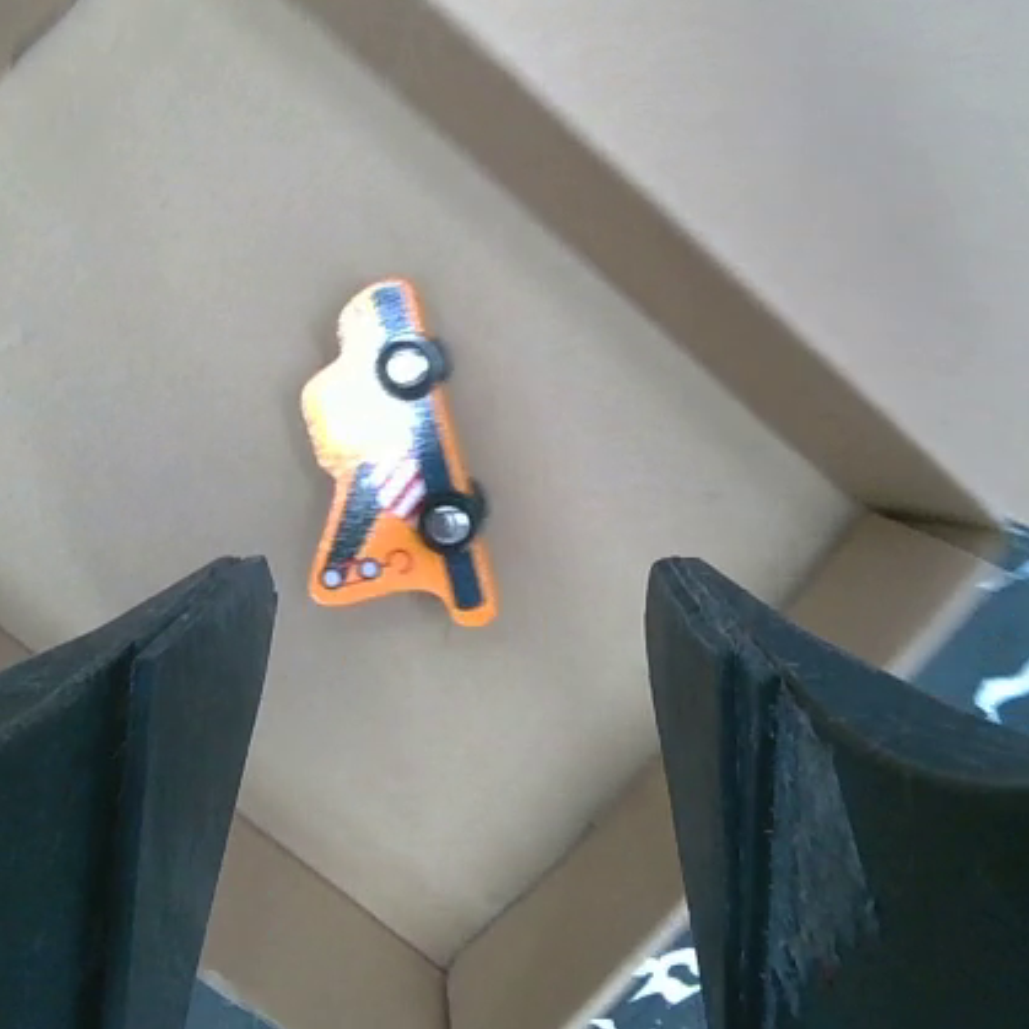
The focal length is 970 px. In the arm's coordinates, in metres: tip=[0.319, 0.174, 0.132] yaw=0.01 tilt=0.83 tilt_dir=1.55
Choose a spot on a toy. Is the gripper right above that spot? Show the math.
Toy: at (408, 509)
Where the gripper would land: (449, 521)
Offset right in the image ≈ -0.010 m
Offset up in the image ≈ 0.002 m
Image right, in the arm's axes = (cos(yaw), sin(yaw)) = (cos(0.01), sin(0.01)) = (1.000, 0.010)
Image up, in the arm's axes = (-sin(yaw), cos(yaw)) = (-0.010, 1.000)
Move = offset right × image right + offset up × image up = -0.010 × (1.000, 0.010) + 0.002 × (-0.010, 1.000) = (-0.010, 0.002) m
Goal = tip + move = (0.319, 0.174) + (-0.010, 0.002) = (0.309, 0.176) m
Distance to move = √((-0.010)² + 0.002²) = 0.010 m
Lined up (within 0.02 m)? 0.010 < 0.02, so yes
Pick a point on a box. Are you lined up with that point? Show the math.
Box: at (69, 165)
Where the gripper would land: (449, 521)
Offset right in the image ≈ -0.097 m
Offset up in the image ≈ 0.090 m
Image right, in the arm's axes = (cos(yaw), sin(yaw)) = (cos(0.01), sin(0.01)) = (1.000, 0.010)
Image up, in the arm's axes = (-sin(yaw), cos(yaw)) = (-0.010, 1.000)
Move = offset right × image right + offset up × image up = -0.097 × (1.000, 0.010) + 0.090 × (-0.010, 1.000) = (-0.098, 0.089) m
Goal = tip + move = (0.319, 0.174) + (-0.098, 0.089) = (0.221, 0.263) m
Distance to move = √((-0.098)² + 0.089²) = 0.132 m
Lined up (within 0.02 m)? 0.132 ≥ 0.02, so no
